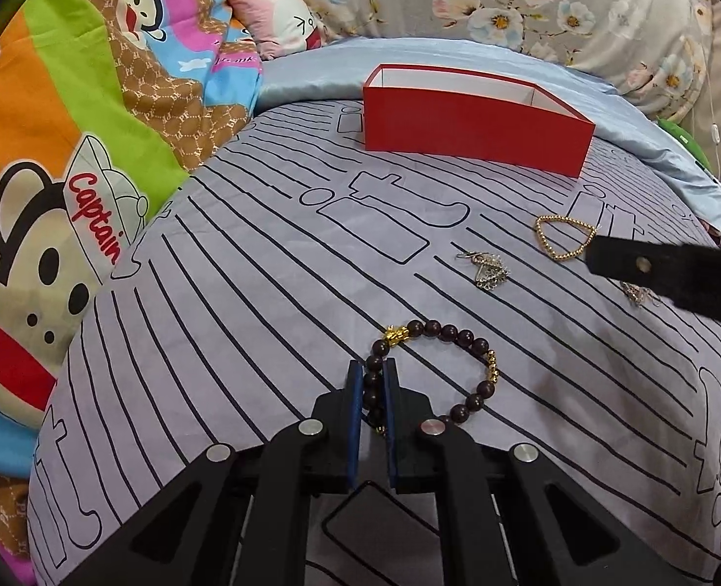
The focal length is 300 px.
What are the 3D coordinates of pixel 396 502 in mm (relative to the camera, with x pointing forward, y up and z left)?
(92, -78, -13)

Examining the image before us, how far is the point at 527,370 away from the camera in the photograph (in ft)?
0.401

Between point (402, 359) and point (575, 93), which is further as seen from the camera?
point (575, 93)

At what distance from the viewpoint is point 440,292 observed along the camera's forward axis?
153mm

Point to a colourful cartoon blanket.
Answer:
[77, 168]

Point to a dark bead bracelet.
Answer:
(462,340)

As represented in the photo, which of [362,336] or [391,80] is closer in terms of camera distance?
[362,336]

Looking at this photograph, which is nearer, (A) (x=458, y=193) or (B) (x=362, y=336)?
(B) (x=362, y=336)

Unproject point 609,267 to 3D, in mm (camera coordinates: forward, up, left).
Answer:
(100, 11, -110)

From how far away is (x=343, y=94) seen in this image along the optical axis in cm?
38.2

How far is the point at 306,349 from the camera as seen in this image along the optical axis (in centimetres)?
13.7

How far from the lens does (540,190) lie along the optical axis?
215 mm

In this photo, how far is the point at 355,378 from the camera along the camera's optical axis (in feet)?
0.348

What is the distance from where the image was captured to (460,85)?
32.9 centimetres

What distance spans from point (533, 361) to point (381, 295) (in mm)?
84

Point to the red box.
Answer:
[474,129]

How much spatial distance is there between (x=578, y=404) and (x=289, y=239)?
0.186 m

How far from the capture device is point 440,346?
135 mm

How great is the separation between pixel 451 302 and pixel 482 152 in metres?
0.179

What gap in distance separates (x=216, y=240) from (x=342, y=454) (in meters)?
0.169
